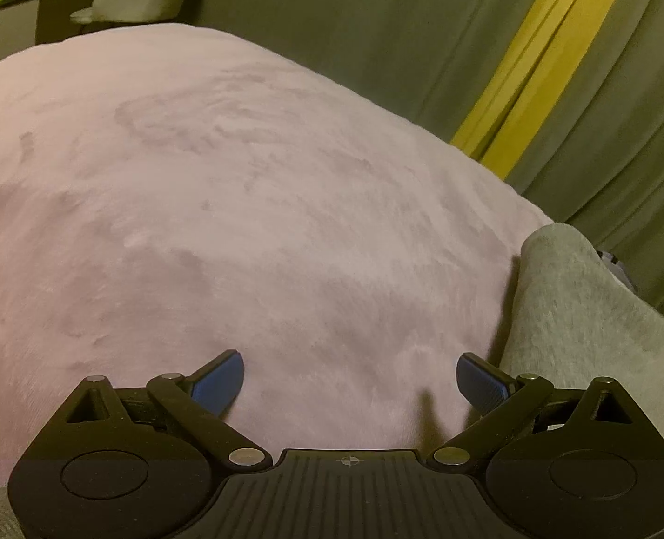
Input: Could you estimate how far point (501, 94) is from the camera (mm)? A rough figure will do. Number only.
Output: 939
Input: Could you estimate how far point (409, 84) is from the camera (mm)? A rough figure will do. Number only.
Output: 1058
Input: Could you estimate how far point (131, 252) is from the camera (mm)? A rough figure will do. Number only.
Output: 176
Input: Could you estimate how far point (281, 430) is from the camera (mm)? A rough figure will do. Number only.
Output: 142
